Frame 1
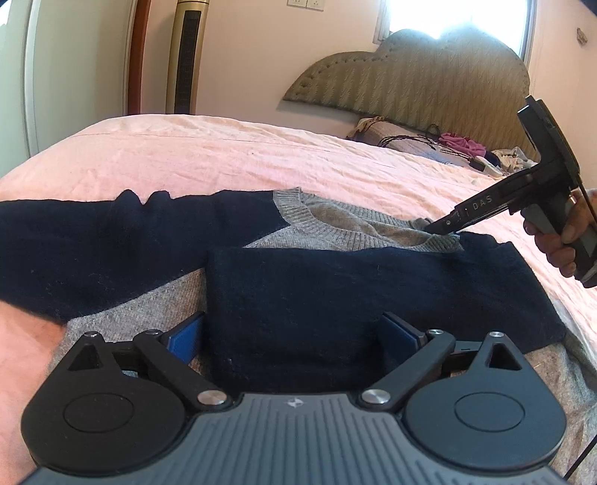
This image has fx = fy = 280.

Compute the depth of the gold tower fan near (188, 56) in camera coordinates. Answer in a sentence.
The z-distance from the camera to the gold tower fan near (188, 56) is 0.807 m.
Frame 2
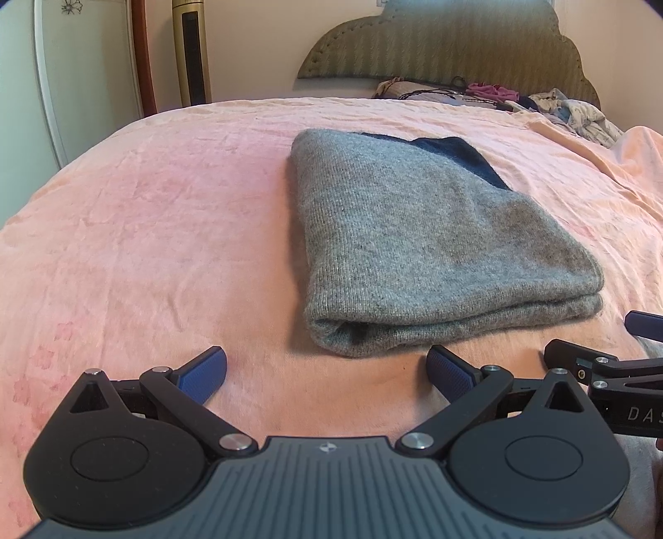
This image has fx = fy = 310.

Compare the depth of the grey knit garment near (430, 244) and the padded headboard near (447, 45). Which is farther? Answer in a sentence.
In this photo, of the grey knit garment near (430, 244) and the padded headboard near (447, 45), the more distant one is the padded headboard.
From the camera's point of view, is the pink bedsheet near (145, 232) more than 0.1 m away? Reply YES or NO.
YES.
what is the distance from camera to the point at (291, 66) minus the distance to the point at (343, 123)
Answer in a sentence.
The distance from the camera to the point at (291, 66) exceeds that to the point at (343, 123) by 0.703 m.
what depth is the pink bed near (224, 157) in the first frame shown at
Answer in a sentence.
Judging by eye, the pink bed near (224, 157) in the first frame shown is 0.335 m from the camera.
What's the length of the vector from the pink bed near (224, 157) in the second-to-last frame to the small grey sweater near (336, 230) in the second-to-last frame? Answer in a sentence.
distance from the pink bed near (224, 157) in the second-to-last frame to the small grey sweater near (336, 230) in the second-to-last frame is roughly 0.187 m
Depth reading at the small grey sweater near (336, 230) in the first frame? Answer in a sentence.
The small grey sweater near (336, 230) in the first frame is at a depth of 0.238 m.
